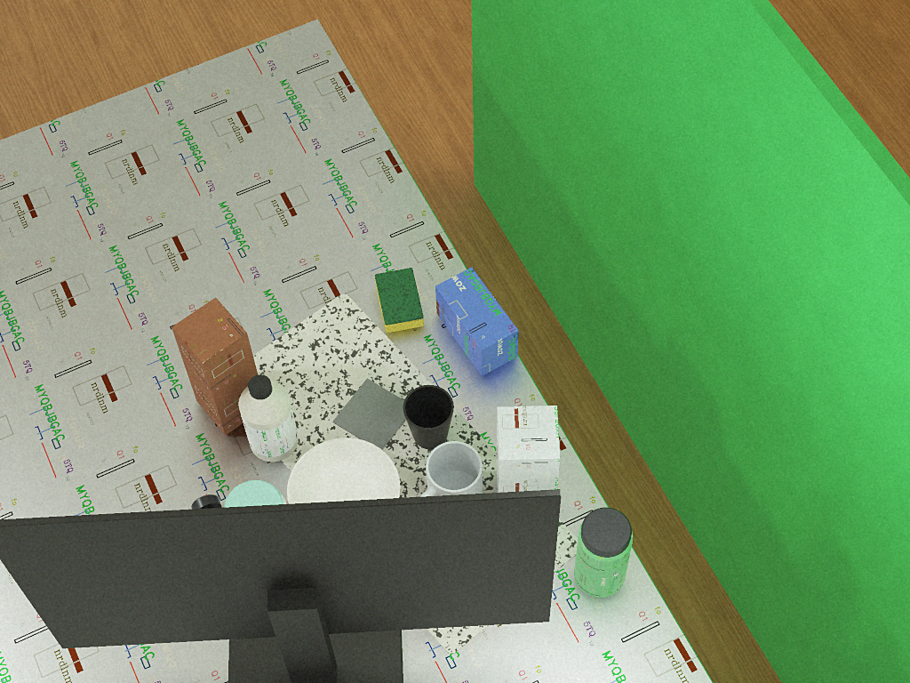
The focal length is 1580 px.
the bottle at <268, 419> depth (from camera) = 2.04 m
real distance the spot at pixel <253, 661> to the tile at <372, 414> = 0.38 m
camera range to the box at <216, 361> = 2.01 m
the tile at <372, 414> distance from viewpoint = 2.17 m
